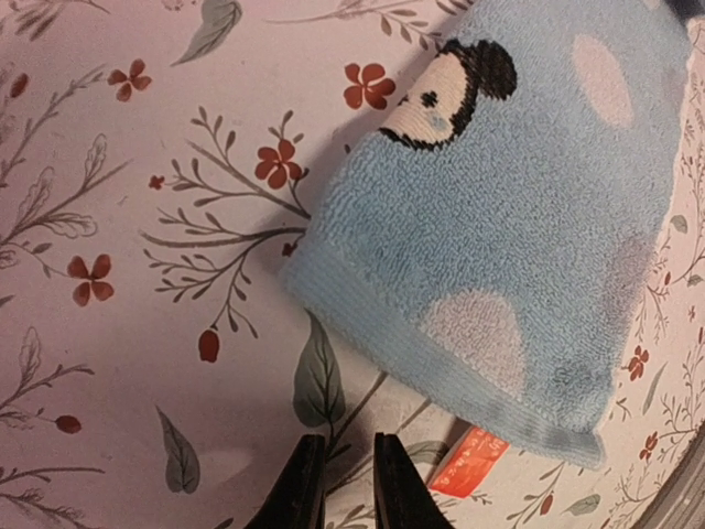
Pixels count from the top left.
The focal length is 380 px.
The spot at (x=388, y=391) — depth (cm)? Leave out the unit.
10.2
distance from camera to the spot at (x=132, y=342) (cm)? Leave out the unit.
8.3
What is the distance between the spot at (x=132, y=342) and the spot at (x=228, y=155), measured point to point (cm)? Leave out the unit.
5.4
From this vantage point, how far off is the spot at (x=506, y=334) (cm)? Leave out the unit.
10.4
Has the spot at (x=367, y=251) got more than 20 centimeters of space between it and the camera?
no
How much distance separates the camera from the spot at (x=186, y=509) (cm)? Leave out the unit.
8.5
